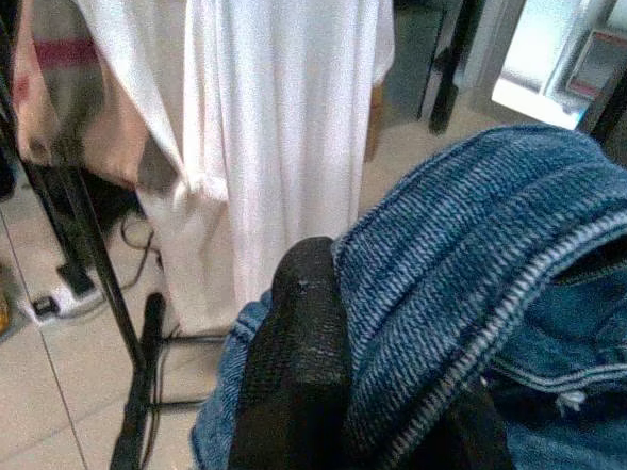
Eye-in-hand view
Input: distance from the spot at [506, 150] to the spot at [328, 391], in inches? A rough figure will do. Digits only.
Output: 2
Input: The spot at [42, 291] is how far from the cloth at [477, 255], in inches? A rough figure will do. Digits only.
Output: 44
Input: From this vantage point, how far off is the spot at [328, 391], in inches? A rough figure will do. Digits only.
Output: 2
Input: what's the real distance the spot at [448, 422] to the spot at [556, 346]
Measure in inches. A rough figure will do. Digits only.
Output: 3
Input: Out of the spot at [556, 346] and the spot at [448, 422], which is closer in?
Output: spot at [448, 422]
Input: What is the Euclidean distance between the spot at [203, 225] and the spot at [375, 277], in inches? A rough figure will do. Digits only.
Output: 17
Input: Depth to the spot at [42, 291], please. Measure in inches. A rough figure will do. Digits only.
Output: 38
